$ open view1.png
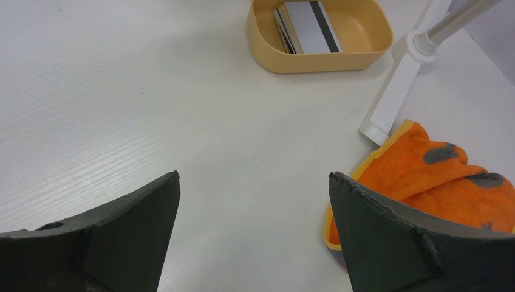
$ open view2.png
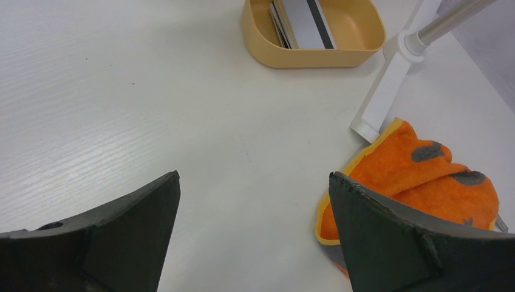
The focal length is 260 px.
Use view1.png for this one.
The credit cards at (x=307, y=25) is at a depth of 324 mm.
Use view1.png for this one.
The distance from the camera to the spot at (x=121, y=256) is 85 mm.
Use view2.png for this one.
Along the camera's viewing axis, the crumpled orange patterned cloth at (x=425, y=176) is 299 mm out.
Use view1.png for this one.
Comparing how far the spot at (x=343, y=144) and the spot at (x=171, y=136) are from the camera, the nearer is the spot at (x=171, y=136).
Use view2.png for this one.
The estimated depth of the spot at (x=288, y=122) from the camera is 312 mm.
